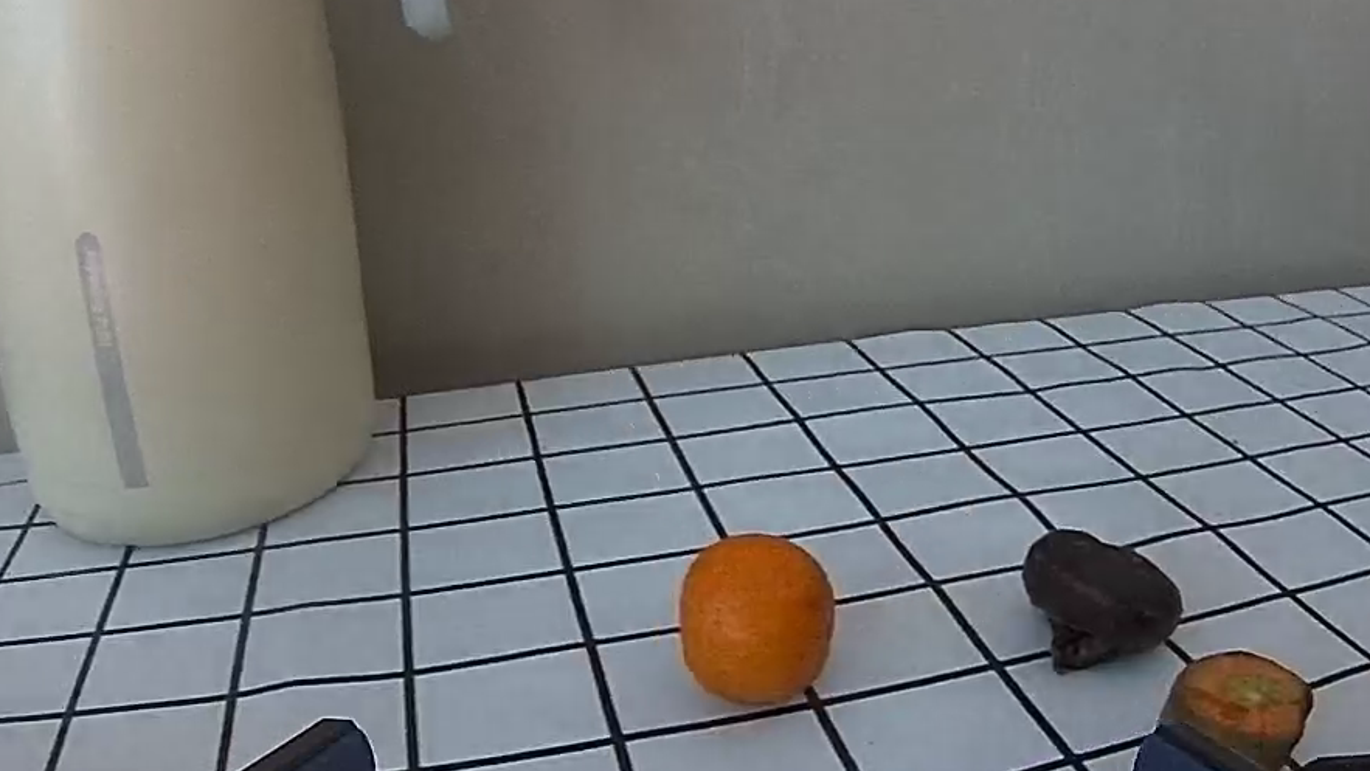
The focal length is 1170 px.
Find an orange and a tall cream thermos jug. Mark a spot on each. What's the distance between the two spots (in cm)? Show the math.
Orange: at (754, 596), depth ≈ 25.5 cm
Tall cream thermos jug: at (159, 190), depth ≈ 30.1 cm
Gap across the image ≈ 20.5 cm
Depth gap = 30.1 - 25.5 = 4.6 cm
Straight-line distance = sqrt(gap across the image^2 + depth gap^2) = sqrt(20.5^2 + 4.6^2) = 21.0 cm
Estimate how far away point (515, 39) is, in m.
0.44
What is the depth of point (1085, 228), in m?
0.55
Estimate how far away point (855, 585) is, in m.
0.32
